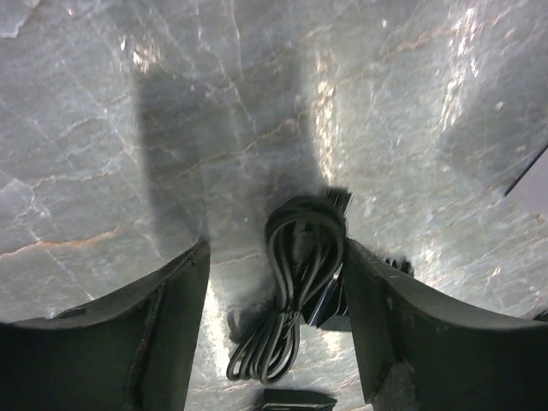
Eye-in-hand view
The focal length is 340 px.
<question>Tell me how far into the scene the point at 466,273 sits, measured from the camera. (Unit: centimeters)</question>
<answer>Roughly 18.3 cm from the viewpoint.</answer>
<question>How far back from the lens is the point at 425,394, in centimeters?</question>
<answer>I'd estimate 7.0 cm.</answer>
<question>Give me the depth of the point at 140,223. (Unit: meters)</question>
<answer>Depth: 0.141 m.</answer>
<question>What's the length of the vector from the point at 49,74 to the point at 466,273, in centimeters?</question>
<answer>I get 21.0 cm.</answer>
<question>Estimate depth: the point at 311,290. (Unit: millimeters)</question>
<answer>About 156 mm.</answer>
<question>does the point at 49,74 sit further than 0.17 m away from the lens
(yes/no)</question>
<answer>No.</answer>
